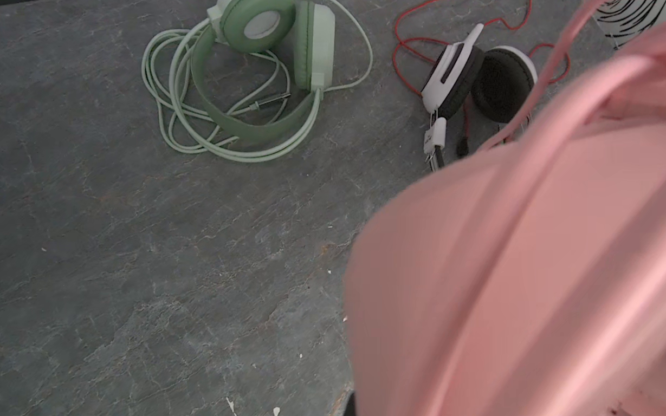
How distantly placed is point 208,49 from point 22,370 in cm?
37.4

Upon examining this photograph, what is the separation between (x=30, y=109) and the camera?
0.48 m

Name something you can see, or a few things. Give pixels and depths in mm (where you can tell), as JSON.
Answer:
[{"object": "green headphones", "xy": [265, 54], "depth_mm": 530}, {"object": "pink headphones", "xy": [592, 263]}, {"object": "white-and-black headphones", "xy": [479, 76]}]

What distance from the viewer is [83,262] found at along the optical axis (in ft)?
1.42

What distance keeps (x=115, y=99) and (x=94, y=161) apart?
0.268 feet

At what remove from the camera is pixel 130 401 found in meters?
0.40

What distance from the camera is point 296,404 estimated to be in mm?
403

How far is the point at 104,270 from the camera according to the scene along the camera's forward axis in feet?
1.41

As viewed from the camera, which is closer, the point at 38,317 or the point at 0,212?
the point at 38,317

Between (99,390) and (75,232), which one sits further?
(75,232)

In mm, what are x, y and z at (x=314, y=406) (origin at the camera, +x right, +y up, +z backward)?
(-17, -201, -404)

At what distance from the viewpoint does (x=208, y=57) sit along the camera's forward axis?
52.3cm

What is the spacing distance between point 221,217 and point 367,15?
0.37 metres

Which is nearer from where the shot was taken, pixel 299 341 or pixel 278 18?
pixel 299 341

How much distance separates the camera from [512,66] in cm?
44.6

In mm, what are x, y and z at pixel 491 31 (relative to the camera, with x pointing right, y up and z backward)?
(275, 284, -590)

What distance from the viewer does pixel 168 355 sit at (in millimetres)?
410

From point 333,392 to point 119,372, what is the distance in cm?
21.9
